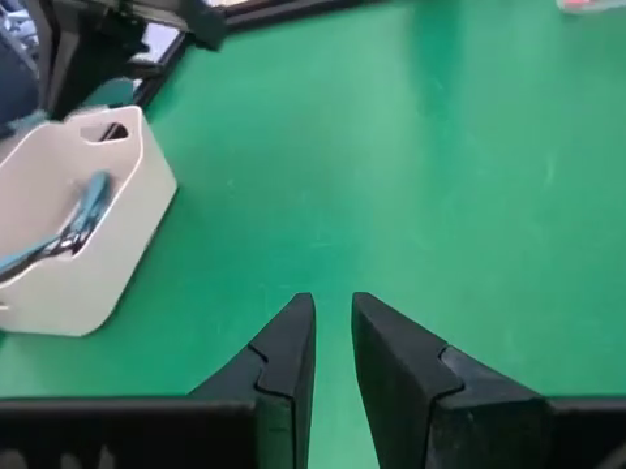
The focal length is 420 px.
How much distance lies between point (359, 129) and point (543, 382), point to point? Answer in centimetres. 25.5 cm.
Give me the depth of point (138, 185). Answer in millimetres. 350 mm.
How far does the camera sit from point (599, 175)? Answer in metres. 0.285 m.
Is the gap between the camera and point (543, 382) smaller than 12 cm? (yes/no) No.
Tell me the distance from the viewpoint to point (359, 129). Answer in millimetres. 390 mm.
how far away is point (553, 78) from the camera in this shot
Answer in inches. 14.2 in.
